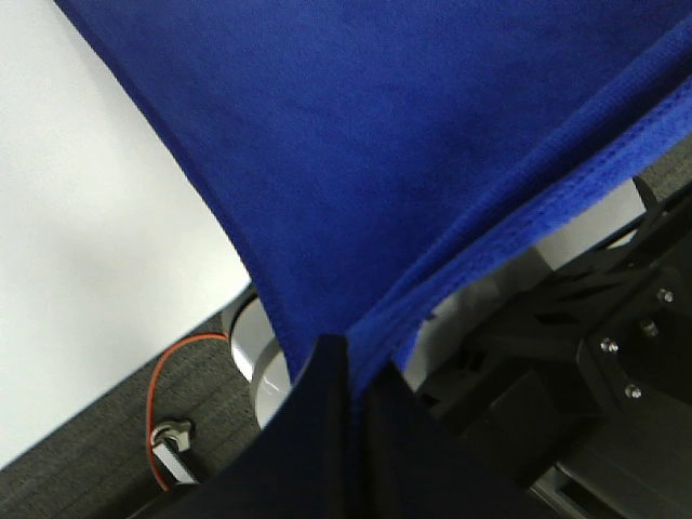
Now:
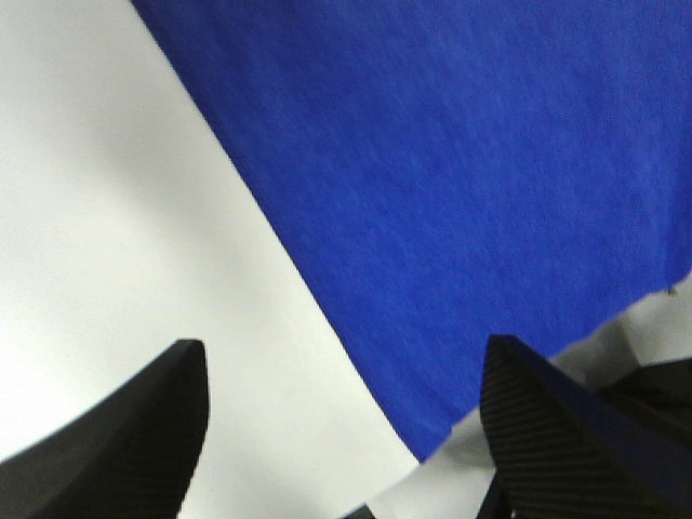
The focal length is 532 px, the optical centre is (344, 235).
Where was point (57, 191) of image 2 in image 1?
out of view
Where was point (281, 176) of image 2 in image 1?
out of view
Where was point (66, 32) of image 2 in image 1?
out of view
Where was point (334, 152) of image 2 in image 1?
out of view
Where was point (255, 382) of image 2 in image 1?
[62, 183]
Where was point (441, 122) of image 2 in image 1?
out of view
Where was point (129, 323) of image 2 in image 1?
out of view
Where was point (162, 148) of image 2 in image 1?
out of view
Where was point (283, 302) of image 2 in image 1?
[81, 86]
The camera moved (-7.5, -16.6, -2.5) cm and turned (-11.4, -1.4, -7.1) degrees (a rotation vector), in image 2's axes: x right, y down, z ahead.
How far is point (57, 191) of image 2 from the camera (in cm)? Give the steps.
Match in image 1: out of view, so can't triangulate
Depth by eye ≈ 21.7 cm
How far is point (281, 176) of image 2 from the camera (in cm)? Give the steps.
Match in image 1: out of view, so can't triangulate
Depth by eye ≈ 23.8 cm
